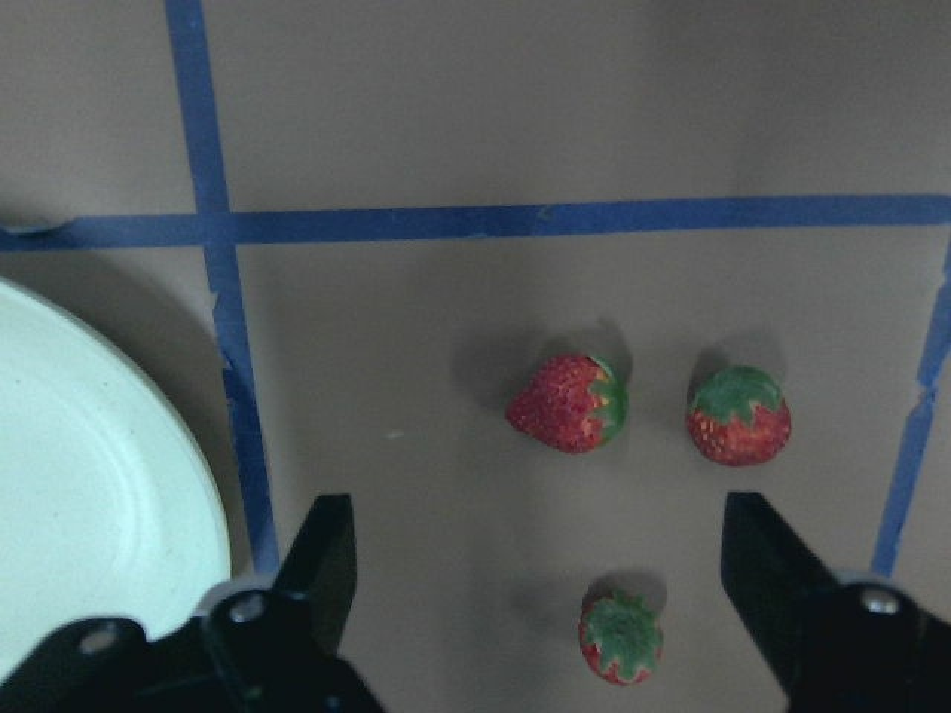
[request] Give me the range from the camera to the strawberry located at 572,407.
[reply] About 209 millimetres
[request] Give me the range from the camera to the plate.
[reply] About 236 millimetres
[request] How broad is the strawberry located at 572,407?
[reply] About 30 millimetres
